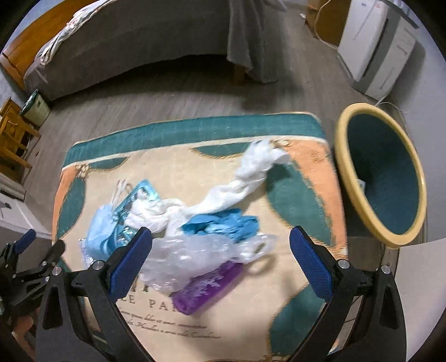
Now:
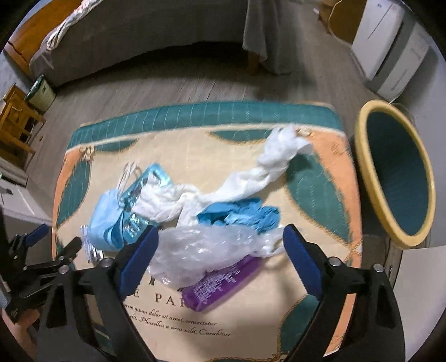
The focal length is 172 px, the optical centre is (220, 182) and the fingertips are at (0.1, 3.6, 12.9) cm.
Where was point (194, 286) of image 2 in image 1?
[182, 291]
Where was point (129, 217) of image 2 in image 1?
[122, 230]
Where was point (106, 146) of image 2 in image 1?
[100, 164]
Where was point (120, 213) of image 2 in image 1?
[114, 226]
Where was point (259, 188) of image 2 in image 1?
[237, 199]
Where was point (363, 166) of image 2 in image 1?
[344, 170]
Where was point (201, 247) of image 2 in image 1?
[183, 255]
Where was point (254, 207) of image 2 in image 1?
[234, 217]
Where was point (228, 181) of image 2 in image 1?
[210, 194]
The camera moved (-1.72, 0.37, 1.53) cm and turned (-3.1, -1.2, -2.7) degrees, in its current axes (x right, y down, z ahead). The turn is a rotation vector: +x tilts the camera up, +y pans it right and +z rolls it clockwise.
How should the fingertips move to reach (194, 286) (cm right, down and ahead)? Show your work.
In image 1: (182, 291)
Lens distortion: too large to triangulate
Depth: about 14.4 cm
Right of the camera: about -2.5 cm
Down from the camera: about 10.2 cm
From the fingertips = (right, down, depth) - fingertips = (-2.5, 10.2, 14.4) - (0.1, 3.6, 12.9) = (-2.6, 6.6, 1.5) cm
If I closed now, would that point be between the fingertips? no
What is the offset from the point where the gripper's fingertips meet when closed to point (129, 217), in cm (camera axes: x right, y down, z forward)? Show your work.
In image 1: (122, 230)
Lens distortion: too large to triangulate
Depth: about 19.0 cm
Right of the camera: about -11.4 cm
Down from the camera: about 4.4 cm
From the fingertips = (right, down, depth) - fingertips = (-11.4, 4.4, 19.0) - (0.1, 3.6, 12.9) = (-11.5, 0.8, 6.1) cm
If I closed now, would that point be between the fingertips? no
